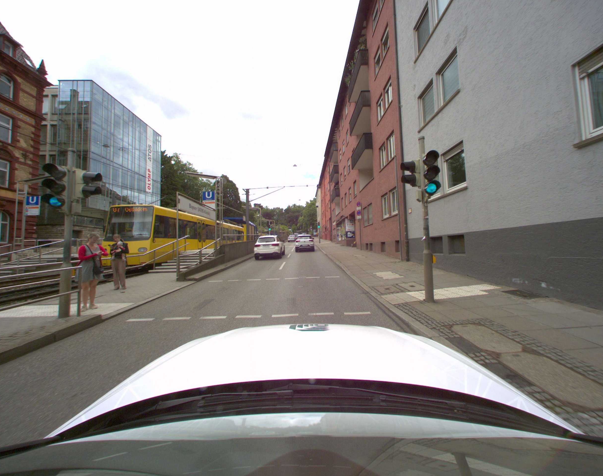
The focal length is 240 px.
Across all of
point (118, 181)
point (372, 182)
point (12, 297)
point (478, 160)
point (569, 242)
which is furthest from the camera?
point (118, 181)

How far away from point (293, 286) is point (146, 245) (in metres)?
8.76

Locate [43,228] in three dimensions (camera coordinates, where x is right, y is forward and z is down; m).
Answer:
(-26.23, 24.84, -0.93)

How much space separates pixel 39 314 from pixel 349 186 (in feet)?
68.7

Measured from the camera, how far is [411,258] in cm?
982

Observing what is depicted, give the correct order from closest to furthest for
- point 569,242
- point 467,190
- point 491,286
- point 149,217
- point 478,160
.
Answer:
point 569,242 < point 491,286 < point 478,160 < point 467,190 < point 149,217

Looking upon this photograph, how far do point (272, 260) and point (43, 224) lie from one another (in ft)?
85.2

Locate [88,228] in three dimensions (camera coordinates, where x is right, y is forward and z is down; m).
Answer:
(-23.97, 27.43, -1.07)

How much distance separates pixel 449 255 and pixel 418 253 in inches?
74.5

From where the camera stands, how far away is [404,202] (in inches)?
400

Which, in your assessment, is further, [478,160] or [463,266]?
[463,266]

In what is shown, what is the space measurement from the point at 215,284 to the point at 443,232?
7.73 m

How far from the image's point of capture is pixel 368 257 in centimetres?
1336

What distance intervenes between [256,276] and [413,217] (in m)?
6.75

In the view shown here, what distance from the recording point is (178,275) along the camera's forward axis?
349 inches

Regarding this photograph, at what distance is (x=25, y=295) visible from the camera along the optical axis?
8.14 meters

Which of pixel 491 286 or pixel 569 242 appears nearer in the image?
pixel 569 242

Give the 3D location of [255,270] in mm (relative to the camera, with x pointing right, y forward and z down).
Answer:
(-2183, 11421, 1518)

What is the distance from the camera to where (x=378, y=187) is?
1402 cm

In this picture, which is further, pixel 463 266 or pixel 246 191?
pixel 246 191

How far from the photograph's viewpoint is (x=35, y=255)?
1460 cm

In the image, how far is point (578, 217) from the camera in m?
3.85

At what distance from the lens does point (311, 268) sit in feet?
37.1
